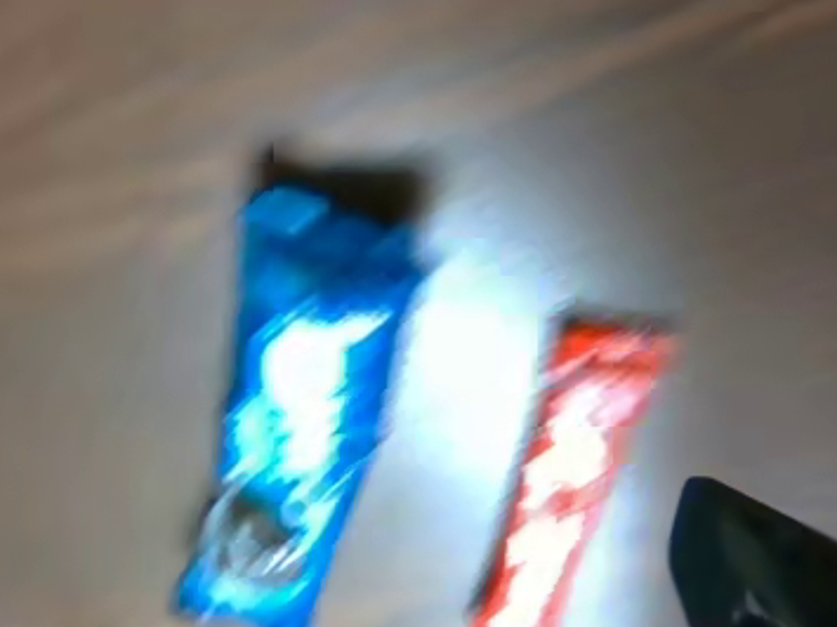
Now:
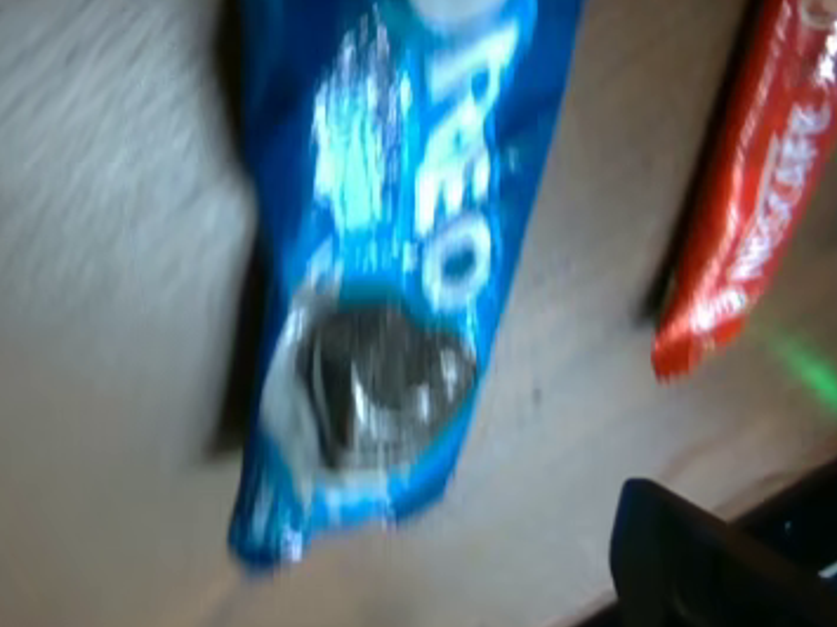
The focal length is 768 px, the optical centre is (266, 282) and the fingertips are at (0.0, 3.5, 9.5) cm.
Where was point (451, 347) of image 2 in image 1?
[287, 544]
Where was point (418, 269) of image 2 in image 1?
[279, 499]
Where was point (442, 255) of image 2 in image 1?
[291, 500]
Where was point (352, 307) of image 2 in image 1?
[244, 498]
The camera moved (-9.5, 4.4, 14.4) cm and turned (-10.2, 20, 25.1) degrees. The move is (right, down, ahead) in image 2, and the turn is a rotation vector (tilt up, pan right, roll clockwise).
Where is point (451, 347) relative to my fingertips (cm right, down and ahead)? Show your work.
In image 1: (287, 544)
Lens distortion: small
With the camera's turn undone = (287, 544) rotated by (10.2, -20, -25.1) degrees = (105, 432)
Parallax in x = 105 - 451 = -346 px
Pixels from centre = 105 - 266 = -161 px
Depth = (focal length * move right - pixels from centre * move ahead) / parallax = (768 * (-9.5) - (-161) * 14.4) / (-346) = (-7296 - (-2318.4)) / (-346) = -4977.6 / (-346) = 14.4 cm
Right of the camera = (x - centre x) * depth / focal length = (451 - 266) * 14.4 / 768 = 3.5 cm
Down from the camera = (y - centre y) * depth / focal length = (347 - 282) * 14.4 / 768 = 1.2 cm
Offset = (right, down, depth) - fingertips = (3.5, 1.2, 14.4) - (0.0, 3.5, 9.5) = (3.5, -2.3, 4.9) cm
Would closing now pinch that exact spot? no
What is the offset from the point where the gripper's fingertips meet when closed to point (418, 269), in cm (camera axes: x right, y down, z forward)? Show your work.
In image 1: (279, 499)
Lens distortion: small
With the camera's turn undone = (279, 499) rotated by (10.2, -20, -25.1) degrees = (78, 398)
Parallax in x = 78 - 418 = -340 px
Pixels from centre = 78 - 266 = -188 px
Depth = (focal length * move right - pixels from centre * move ahead) / parallax = (768 * (-9.5) - (-188) * 14.4) / (-340) = (-7296 - (-2707.2)) / (-340) = -4588.8 / (-340) = 13.5 cm
Right of the camera = (x - centre x) * depth / focal length = (418 - 266) * 13.5 / 768 = 2.7 cm
Down from the camera = (y - centre y) * depth / focal length = (269 - 282) * 13.5 / 768 = -0.2 cm
Offset = (right, down, depth) - fingertips = (2.7, -0.2, 13.5) - (0.0, 3.5, 9.5) = (2.7, -3.7, 4.0) cm
Would closing now pinch that exact spot? no
